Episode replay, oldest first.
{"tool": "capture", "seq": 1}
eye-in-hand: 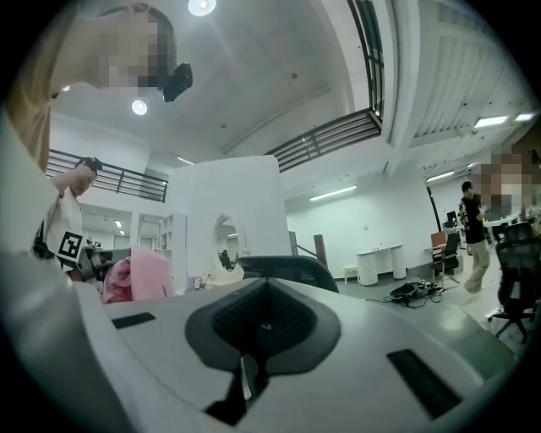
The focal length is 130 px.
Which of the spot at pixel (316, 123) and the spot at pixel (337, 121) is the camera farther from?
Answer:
I think the spot at pixel (316, 123).
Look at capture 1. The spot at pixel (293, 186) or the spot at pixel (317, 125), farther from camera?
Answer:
The spot at pixel (317, 125) is the farther one.
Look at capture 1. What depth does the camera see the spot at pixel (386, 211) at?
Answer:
2.64 m.
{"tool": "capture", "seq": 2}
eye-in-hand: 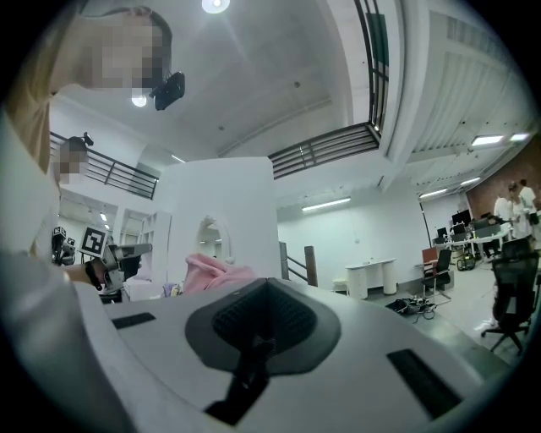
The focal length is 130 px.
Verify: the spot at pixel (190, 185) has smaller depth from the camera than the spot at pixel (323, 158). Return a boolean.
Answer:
True
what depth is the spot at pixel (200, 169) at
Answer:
About 1.73 m from the camera.
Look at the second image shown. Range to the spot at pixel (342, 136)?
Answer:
Maybe 2.45 m.
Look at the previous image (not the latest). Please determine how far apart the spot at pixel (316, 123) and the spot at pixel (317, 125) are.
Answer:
Close to 0.14 m.
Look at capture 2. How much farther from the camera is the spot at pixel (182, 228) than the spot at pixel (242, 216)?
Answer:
0.52 m.
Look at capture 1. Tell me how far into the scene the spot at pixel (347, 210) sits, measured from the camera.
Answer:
Estimated at 3.21 m.
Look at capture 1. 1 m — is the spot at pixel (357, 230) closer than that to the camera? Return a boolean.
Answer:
False
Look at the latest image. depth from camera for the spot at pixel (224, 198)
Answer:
Roughly 1.27 m from the viewpoint.
